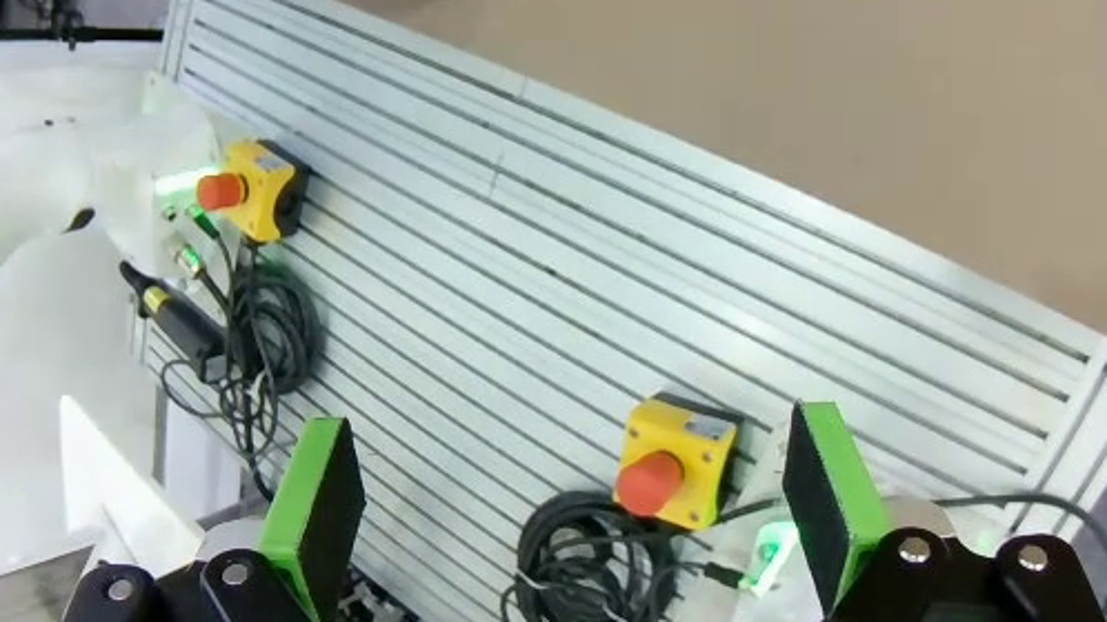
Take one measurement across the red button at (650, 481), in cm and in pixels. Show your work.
Real size ≈ 4.9 cm
Opposite edges: (625, 507), (675, 456)
Size in the image = sqrt((675 - 625)^2 + (507 - 456)^2) = 71 px
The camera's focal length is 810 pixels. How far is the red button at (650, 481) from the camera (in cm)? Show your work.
Depth = focal length * real size / size in the image = 810 * 4.9 / 71 = 55.9 cm
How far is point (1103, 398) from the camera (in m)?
0.441
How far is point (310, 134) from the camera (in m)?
0.787
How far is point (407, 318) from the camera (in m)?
0.747
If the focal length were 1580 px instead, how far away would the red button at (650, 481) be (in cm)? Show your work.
Depth = focal length * real size / size in the image = 1580 * 4.9 / 71 = 109.0 cm
